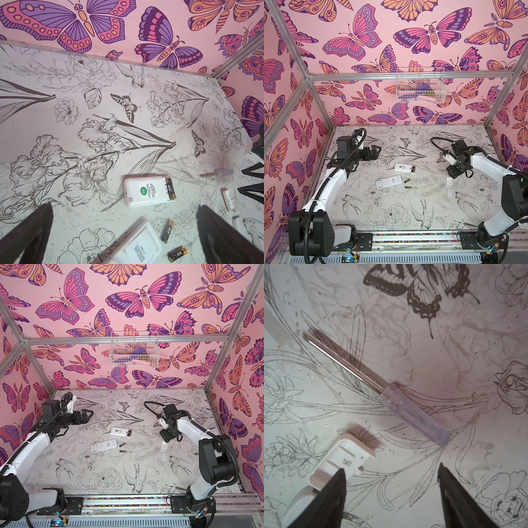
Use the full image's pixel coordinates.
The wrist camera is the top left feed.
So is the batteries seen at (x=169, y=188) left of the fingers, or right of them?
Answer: right
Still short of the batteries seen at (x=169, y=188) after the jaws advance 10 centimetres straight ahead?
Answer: yes
